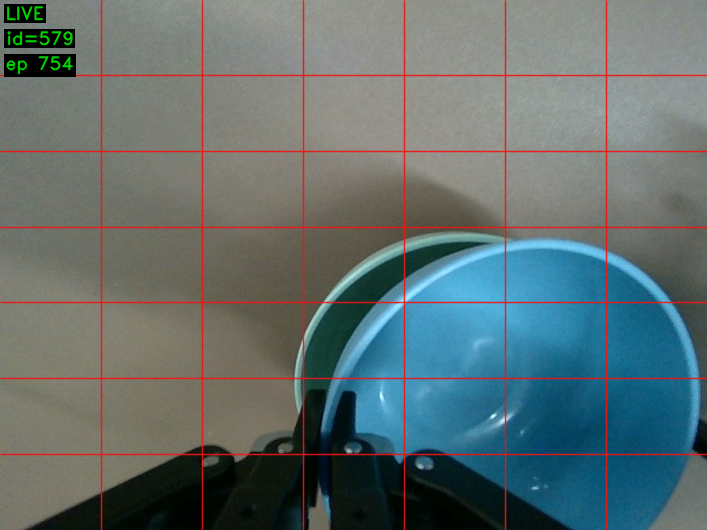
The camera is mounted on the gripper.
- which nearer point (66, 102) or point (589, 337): point (589, 337)
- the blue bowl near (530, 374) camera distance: 7.2 inches
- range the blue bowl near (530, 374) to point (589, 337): 1.2 inches
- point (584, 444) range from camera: 6.8 inches
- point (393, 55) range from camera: 7.3 inches
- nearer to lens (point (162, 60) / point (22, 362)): point (162, 60)
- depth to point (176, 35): 7.4 inches
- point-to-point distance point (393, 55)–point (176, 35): 3.8 inches
